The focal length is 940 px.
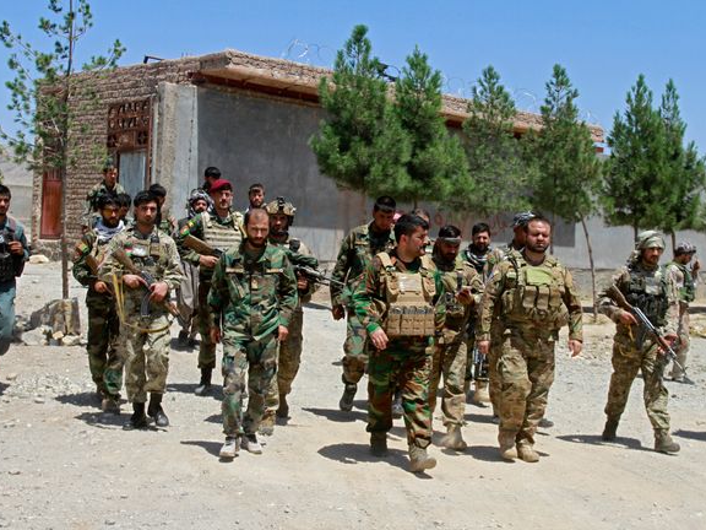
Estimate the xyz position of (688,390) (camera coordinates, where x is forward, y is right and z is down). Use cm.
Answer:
(1209, 437, 164)

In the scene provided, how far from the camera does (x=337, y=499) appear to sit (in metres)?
5.68

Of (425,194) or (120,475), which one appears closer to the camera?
(120,475)

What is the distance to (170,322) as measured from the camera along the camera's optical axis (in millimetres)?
7346

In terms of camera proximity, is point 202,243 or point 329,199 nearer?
point 202,243

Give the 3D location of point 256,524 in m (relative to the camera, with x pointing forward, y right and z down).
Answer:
(5.13, -0.53, 1.42)

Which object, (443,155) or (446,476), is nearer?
(446,476)

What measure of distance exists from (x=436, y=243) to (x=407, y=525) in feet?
9.23

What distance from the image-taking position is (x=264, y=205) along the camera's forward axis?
803 centimetres

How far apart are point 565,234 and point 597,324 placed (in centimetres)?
742

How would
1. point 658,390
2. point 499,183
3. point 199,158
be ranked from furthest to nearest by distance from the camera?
point 499,183
point 199,158
point 658,390

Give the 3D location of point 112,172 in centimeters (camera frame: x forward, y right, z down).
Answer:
(1048, -268, -103)

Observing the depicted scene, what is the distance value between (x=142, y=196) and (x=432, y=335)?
8.22 ft

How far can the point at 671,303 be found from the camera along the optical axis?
7846 mm

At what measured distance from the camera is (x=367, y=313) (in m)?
6.43

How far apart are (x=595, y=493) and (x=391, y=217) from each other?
108 inches

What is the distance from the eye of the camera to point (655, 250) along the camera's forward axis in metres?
7.72

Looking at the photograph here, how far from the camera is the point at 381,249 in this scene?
7770 millimetres

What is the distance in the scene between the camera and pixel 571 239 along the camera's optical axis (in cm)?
2732

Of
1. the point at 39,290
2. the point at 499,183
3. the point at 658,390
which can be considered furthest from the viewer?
the point at 499,183

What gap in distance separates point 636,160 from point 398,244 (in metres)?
17.6

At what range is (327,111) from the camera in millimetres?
19144

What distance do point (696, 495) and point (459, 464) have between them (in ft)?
5.60
